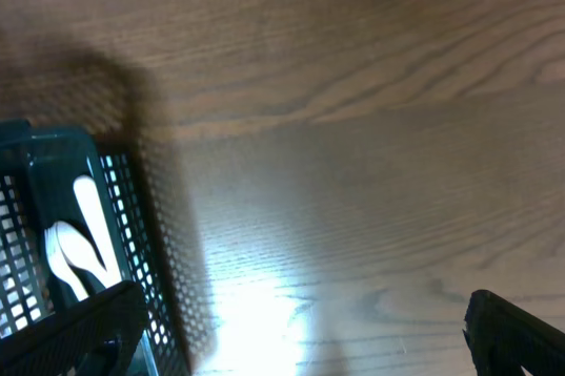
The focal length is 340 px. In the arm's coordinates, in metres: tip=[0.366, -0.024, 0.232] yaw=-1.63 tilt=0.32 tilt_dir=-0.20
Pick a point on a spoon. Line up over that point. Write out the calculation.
Spoon: at (76, 246)
Spot straight below the gripper: (293, 195)
Offset right in the image ≈ -0.209 m
Offset up in the image ≈ -0.048 m
Image right, in the arm's axes = (cos(yaw), sin(yaw)) = (cos(-1.63), sin(-1.63)) = (-0.059, -0.998)
Image up, in the arm's axes = (-sin(yaw), cos(yaw)) = (0.998, -0.059)
Move = offset right * image right + offset up * image up = -0.209 * (-0.059, -0.998) + (-0.048) * (0.998, -0.059) = (-0.036, 0.211) m
Goal = tip + move = (0.366, -0.024) + (-0.036, 0.211) = (0.330, 0.187) m
Distance to move = sqrt((-0.036)^2 + 0.211^2) = 0.214 m
Lined up before moving (within 0.02 m)? 0.214 >= 0.02, so no
